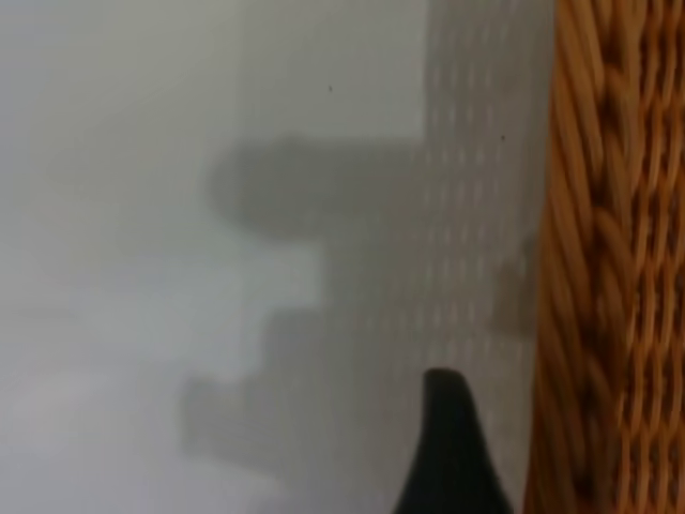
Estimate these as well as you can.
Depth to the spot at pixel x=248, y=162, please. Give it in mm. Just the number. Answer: 228
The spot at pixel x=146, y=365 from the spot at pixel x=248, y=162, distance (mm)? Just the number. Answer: 79
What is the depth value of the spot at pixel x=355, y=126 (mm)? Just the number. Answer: 228
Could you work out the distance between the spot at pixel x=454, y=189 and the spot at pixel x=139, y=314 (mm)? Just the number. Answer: 117
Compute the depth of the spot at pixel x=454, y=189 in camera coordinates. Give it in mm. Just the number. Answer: 227
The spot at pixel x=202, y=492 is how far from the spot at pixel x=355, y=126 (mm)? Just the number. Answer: 137
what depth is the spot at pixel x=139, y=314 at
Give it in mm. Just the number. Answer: 228
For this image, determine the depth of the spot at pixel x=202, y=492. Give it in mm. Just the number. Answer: 228
